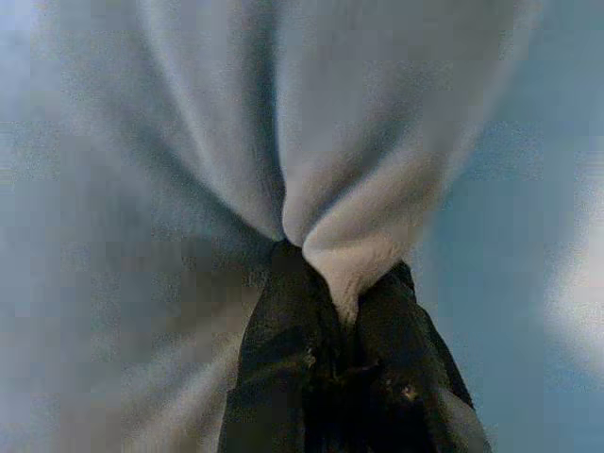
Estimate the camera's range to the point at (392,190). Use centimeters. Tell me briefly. About 6.4 cm.
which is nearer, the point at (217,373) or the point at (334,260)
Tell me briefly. The point at (334,260) is the nearer one.
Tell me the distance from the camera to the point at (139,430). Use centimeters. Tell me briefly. It's 9.4 cm away.
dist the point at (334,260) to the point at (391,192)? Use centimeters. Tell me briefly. Roughly 1.5 cm.
